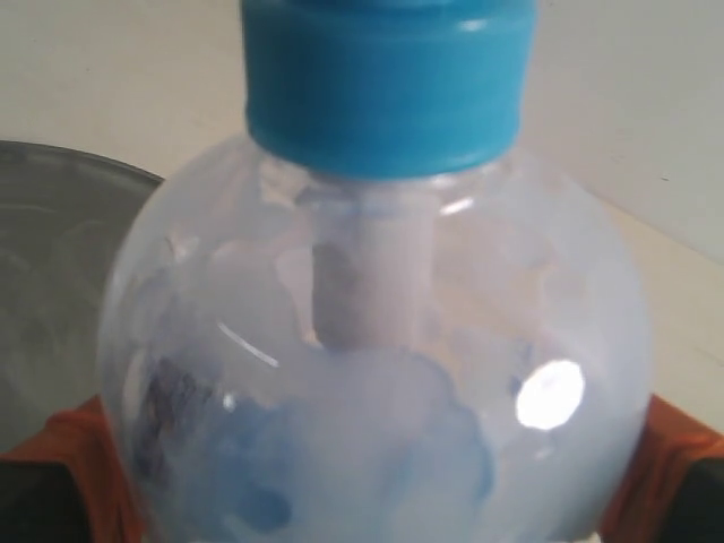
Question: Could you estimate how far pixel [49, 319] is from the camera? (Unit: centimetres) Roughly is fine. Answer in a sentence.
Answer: From the viewpoint of this photo, pixel [49, 319] is 26 centimetres away.

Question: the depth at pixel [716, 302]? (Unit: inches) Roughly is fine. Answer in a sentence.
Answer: The depth of pixel [716, 302] is 18 inches.

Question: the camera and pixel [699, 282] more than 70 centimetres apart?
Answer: no

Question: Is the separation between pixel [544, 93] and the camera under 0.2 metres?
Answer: no

